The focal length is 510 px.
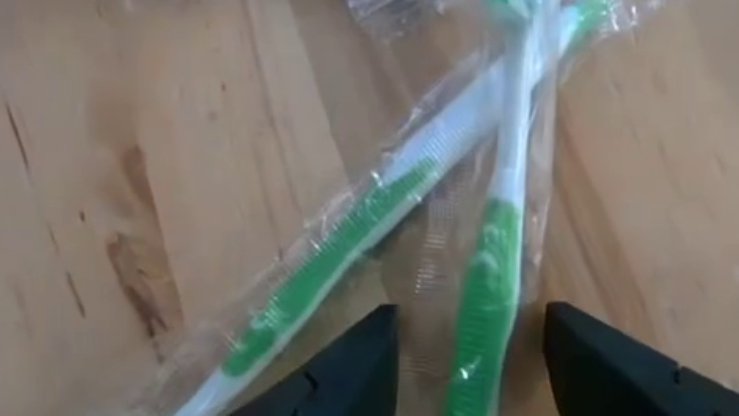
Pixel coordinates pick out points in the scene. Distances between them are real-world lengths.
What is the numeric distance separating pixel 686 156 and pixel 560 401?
0.059 m

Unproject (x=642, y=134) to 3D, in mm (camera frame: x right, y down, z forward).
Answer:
(60, -16, 105)

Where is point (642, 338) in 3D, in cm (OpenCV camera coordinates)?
(5.5, 2.6, 9.6)

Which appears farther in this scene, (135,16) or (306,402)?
(135,16)

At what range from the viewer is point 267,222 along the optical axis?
111 mm

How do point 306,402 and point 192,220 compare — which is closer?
point 306,402

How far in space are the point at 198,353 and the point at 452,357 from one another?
0.170ft

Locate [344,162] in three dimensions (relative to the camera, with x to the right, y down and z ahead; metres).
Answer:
(-0.005, -0.010, 0.112)

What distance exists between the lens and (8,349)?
4.43 inches

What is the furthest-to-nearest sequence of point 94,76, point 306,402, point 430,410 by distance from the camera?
1. point 94,76
2. point 430,410
3. point 306,402

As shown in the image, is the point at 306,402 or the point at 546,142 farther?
the point at 546,142

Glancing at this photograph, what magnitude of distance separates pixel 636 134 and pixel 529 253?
36 millimetres

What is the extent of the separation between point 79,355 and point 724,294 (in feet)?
0.438

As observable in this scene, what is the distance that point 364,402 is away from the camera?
2.77 inches

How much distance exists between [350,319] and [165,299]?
39 mm

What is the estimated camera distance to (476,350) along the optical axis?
0.096 metres

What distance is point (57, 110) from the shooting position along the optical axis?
0.405 feet

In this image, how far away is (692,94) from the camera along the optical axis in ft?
0.346

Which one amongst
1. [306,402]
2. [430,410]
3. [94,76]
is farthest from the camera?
[94,76]

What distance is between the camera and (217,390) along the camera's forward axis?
0.102 metres

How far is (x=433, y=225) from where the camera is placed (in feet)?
0.349

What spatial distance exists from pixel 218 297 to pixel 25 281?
42mm

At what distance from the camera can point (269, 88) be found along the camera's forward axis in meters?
0.118
